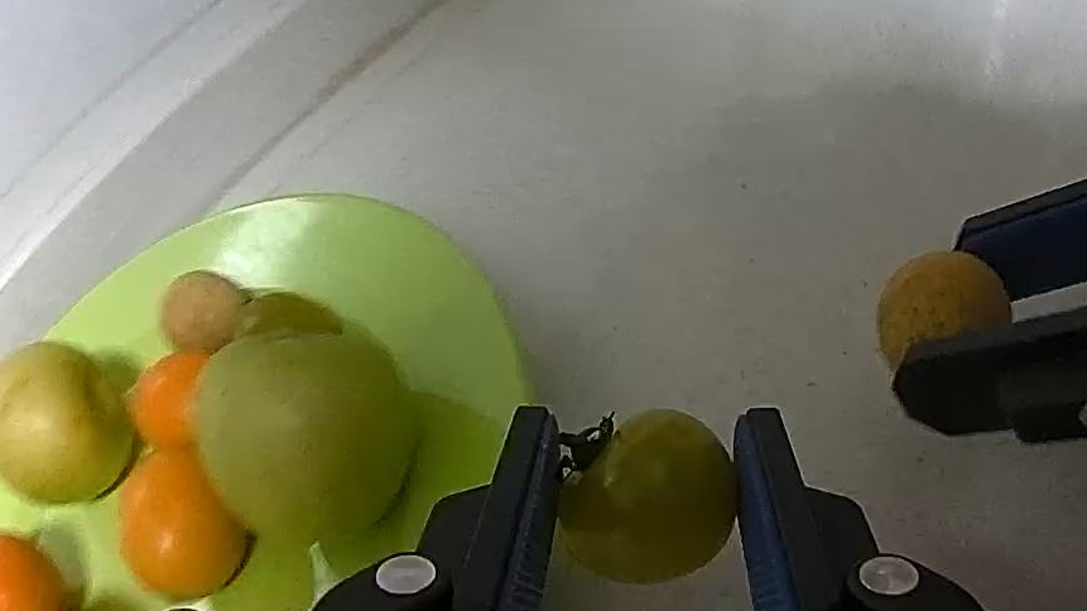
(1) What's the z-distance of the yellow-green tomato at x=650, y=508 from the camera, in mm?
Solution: Approximately 110 mm
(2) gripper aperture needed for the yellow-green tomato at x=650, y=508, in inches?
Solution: Approximately 1.1 in
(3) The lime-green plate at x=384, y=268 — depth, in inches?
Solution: Approximately 8.1 in
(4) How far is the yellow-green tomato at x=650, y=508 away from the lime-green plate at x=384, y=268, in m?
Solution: Approximately 0.124 m
